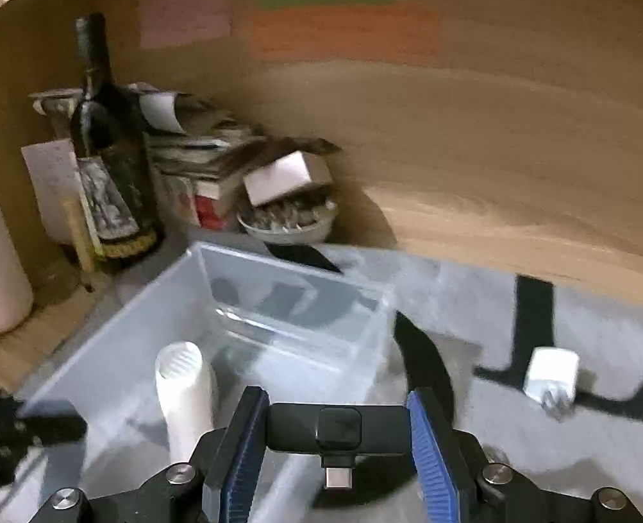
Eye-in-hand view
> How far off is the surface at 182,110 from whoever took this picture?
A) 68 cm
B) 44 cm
B
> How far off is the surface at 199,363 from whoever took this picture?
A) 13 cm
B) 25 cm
B
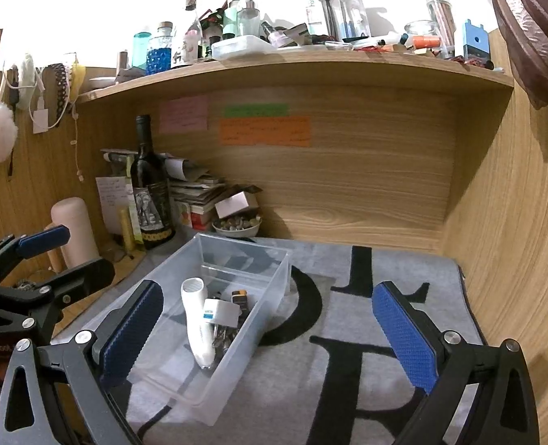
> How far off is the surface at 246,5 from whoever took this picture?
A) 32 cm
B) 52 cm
A
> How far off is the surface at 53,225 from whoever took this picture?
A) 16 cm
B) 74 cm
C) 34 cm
C
